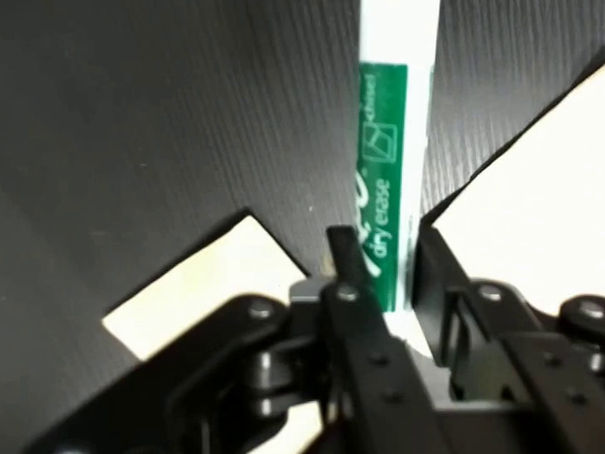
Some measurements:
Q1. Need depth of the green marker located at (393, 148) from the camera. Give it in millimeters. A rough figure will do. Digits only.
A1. 145

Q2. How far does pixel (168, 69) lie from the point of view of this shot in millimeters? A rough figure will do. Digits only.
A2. 260

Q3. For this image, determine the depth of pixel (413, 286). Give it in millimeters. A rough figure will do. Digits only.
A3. 161

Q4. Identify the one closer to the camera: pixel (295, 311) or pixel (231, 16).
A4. pixel (295, 311)

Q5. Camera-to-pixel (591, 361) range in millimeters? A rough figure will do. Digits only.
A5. 119

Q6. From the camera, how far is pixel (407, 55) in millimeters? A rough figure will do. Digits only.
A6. 137

